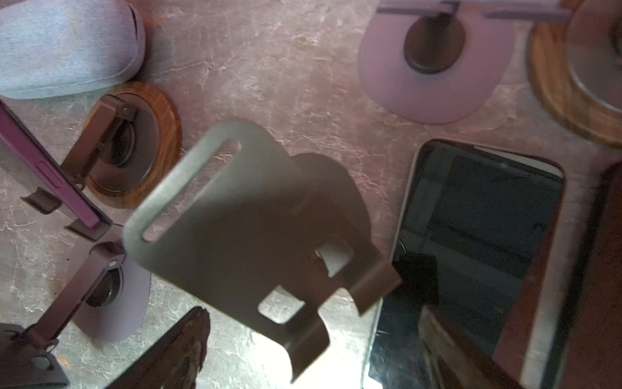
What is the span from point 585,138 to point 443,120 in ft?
0.222

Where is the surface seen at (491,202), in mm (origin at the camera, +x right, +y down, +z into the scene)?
(94, 3, 126)

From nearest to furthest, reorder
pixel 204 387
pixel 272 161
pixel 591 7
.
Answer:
1. pixel 272 161
2. pixel 591 7
3. pixel 204 387

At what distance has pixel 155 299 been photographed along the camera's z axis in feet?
0.587

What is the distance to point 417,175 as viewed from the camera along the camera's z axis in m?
0.134

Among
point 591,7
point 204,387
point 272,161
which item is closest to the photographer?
point 272,161

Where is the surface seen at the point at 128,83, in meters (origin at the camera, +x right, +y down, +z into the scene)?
(-0.145, -0.082, 0.185)

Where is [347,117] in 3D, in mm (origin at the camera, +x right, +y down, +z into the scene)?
(24, -46, 152)

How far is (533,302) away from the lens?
0.121m

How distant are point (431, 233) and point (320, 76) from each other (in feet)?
0.372

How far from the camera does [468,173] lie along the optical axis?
129 mm

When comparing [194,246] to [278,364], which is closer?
[194,246]

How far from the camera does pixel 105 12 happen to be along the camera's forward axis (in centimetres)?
16.1

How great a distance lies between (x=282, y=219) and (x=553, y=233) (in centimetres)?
13.4

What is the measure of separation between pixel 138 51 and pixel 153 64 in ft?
0.048

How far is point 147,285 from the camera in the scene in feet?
0.593

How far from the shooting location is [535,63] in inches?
4.99

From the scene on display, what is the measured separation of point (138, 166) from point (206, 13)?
12.1 cm

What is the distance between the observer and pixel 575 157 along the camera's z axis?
125mm

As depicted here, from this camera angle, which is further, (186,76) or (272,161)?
(186,76)

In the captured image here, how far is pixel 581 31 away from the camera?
119 mm

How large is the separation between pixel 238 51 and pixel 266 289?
158mm

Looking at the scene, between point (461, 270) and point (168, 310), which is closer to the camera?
point (461, 270)
